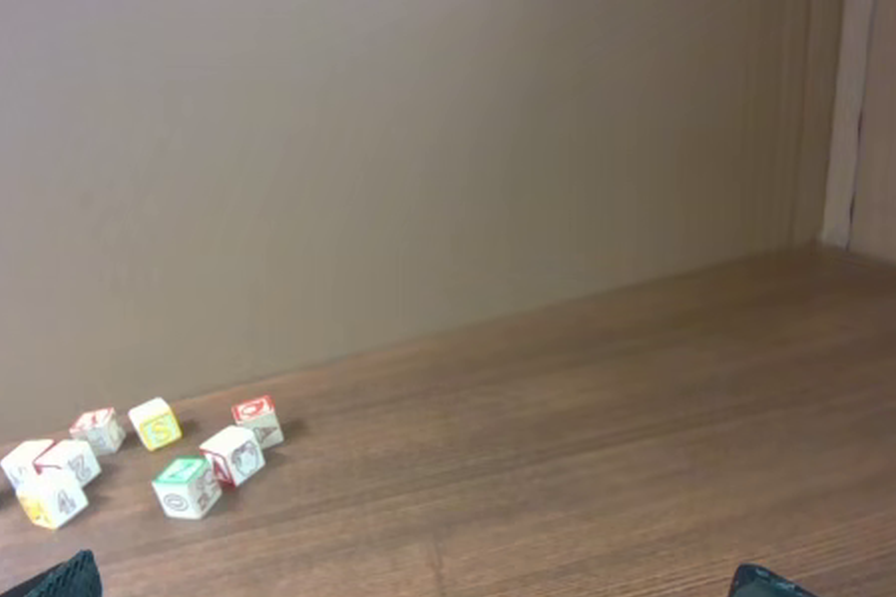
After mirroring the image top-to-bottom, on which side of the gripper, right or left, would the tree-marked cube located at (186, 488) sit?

left

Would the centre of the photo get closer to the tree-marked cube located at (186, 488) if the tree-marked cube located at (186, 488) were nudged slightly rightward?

yes

